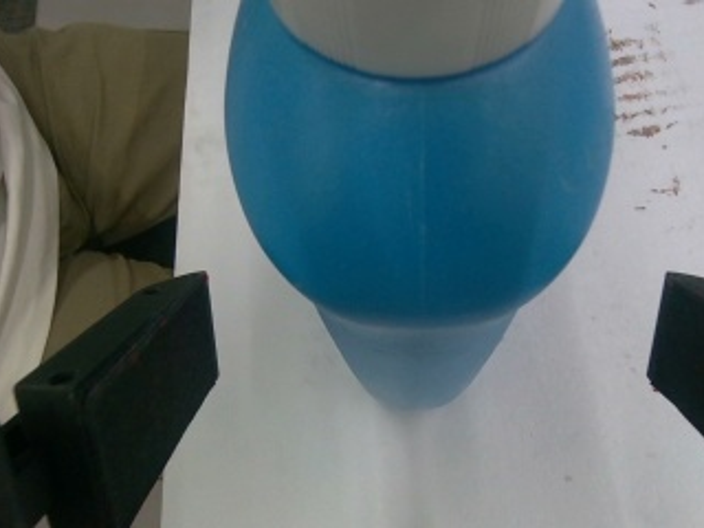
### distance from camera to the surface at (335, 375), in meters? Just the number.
0.211

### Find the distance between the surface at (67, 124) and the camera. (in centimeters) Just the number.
39.0

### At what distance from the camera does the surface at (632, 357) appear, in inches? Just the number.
7.8

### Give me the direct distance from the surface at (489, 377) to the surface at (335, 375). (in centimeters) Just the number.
6.7

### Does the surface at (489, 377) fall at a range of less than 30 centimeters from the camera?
yes

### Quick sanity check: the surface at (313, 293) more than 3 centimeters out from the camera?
yes

